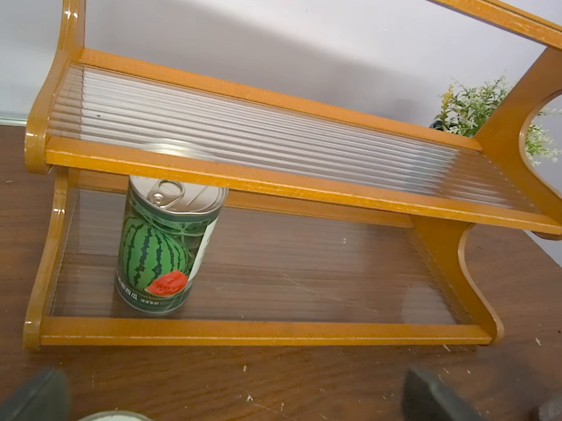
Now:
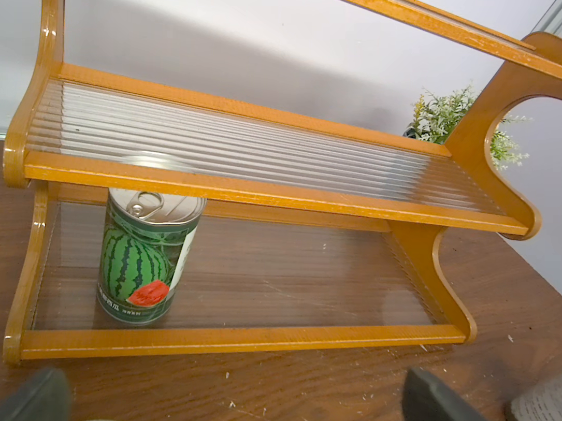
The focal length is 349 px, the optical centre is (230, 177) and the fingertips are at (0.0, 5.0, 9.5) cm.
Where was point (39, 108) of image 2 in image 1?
[60, 93]
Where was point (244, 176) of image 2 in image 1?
[266, 167]
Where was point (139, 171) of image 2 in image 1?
[160, 159]
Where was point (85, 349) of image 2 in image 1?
[104, 337]
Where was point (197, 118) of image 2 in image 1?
[219, 106]
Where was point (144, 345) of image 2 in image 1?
[162, 335]
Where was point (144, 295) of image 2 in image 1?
[163, 285]
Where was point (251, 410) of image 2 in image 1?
[269, 405]
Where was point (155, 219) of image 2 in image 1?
[176, 208]
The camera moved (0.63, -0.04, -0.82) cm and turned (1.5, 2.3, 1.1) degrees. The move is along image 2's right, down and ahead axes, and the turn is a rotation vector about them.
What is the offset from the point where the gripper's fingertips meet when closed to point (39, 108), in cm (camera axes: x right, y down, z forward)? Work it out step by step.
Same point in image 1: (60, 93)
Lens distortion: small
Corrected for the turn = (60, 93) rotated by (-1.5, -2.3, -1.1) degrees = (42, 104)
Disparity in y = 104 - 108 = -4 px, too small to triangulate
Depth ≈ 23.3 cm
Right of the camera ≈ -12.8 cm
Down from the camera ≈ -4.3 cm
From the fingertips = (right, down, depth) - fingertips = (-12.8, -4.3, 23.3) - (0.0, 5.0, 9.5) = (-12.8, -9.3, 13.8) cm
Between the fingers? no
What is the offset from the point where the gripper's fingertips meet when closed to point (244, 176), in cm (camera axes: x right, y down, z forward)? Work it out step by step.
Same point in image 1: (266, 167)
Lens distortion: small
Corrected for the turn = (266, 167) rotated by (-1.5, -2.3, -1.1) degrees = (252, 176)
Disparity in x = 252 - 244 = 8 px, too small to triangulate
Depth ≈ 27.6 cm
Right of the camera = (x - centre x) · depth / focal length = (244 - 230) · 27.6 / 349 = 1.1 cm
Down from the camera = (y - centre y) · depth / focal length = (176 - 177) · 27.6 / 349 = -0.1 cm
From the fingertips = (right, down, depth) - fingertips = (1.1, -0.1, 27.6) - (0.0, 5.0, 9.5) = (1.1, -5.1, 18.1) cm
Between the fingers? no
